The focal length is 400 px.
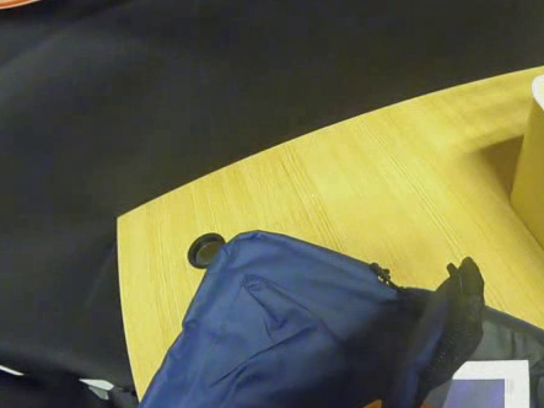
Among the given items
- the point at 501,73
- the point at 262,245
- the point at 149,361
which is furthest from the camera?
the point at 501,73

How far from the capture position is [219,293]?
349 millimetres

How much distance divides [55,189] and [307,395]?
46.0 centimetres

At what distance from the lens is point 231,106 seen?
0.499 m

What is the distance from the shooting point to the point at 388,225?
0.459m

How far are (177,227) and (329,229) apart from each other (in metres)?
0.230

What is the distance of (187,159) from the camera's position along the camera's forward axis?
1.851ft

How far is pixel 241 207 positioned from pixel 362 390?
34.2 cm

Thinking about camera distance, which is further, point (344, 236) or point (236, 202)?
point (236, 202)

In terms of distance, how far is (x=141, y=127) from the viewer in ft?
1.586

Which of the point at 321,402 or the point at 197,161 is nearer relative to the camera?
the point at 321,402

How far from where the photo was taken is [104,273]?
0.614 metres

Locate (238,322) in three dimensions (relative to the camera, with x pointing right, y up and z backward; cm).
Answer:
(-3.3, -11.6, -33.1)

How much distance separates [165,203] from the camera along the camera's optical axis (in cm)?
60.6

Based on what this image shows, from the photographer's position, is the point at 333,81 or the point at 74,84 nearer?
the point at 74,84

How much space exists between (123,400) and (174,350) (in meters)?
0.452

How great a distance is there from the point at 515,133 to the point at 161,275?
56.5 centimetres

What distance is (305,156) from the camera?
1.883 feet

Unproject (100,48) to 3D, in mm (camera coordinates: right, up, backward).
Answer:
(-198, 190, -364)

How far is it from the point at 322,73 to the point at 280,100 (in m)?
0.069

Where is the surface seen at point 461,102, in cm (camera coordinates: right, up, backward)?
(29.2, 19.5, -55.7)

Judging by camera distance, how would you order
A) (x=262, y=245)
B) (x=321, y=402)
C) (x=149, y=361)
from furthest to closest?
(x=149, y=361) > (x=262, y=245) > (x=321, y=402)

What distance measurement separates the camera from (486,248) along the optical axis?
15.61 inches
